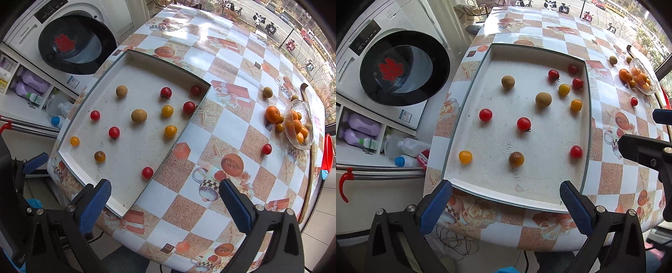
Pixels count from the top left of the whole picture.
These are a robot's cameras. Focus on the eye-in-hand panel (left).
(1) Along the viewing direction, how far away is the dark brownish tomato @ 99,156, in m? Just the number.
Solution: 0.221
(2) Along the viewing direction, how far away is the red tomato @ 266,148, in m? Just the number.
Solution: 0.203
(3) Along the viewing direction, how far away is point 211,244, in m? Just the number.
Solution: 0.203
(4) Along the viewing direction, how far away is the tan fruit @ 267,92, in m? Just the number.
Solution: 0.214
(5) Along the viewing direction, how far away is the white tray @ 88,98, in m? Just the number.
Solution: 0.233
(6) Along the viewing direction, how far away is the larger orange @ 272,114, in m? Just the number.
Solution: 0.200
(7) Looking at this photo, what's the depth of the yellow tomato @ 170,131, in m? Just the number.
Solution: 0.221
